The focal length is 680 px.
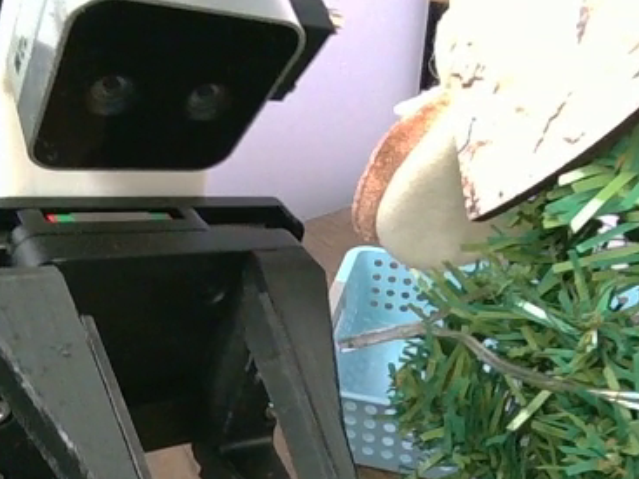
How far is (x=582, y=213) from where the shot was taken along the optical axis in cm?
13.8

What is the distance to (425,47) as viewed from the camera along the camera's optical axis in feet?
3.138

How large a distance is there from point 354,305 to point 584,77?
0.510 m

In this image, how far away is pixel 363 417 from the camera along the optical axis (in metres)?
0.499

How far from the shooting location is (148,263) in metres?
0.145

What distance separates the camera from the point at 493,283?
0.186 metres

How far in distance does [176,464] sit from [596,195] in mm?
467

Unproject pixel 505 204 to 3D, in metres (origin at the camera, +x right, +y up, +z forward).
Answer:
(0.042, 0.008, 0.157)

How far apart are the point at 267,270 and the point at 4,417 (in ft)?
0.211

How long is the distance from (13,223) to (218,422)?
0.071 metres

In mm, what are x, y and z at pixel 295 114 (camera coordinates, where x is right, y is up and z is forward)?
(-32, 158, 883)

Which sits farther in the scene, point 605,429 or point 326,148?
point 326,148

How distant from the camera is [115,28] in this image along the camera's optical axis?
110 millimetres

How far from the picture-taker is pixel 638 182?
143 millimetres

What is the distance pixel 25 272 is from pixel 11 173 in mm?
34

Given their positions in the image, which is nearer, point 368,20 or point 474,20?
point 474,20

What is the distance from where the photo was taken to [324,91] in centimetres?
89.6

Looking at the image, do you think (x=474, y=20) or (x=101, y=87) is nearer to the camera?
(x=101, y=87)

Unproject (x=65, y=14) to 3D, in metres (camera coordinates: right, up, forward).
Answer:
(-0.039, 0.035, 0.106)

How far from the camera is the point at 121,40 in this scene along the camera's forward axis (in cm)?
11.3

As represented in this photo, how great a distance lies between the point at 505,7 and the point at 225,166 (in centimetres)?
71.7

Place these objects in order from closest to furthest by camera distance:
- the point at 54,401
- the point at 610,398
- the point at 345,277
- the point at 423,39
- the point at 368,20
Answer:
the point at 54,401 → the point at 610,398 → the point at 345,277 → the point at 368,20 → the point at 423,39

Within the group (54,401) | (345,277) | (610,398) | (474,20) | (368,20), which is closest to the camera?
(54,401)
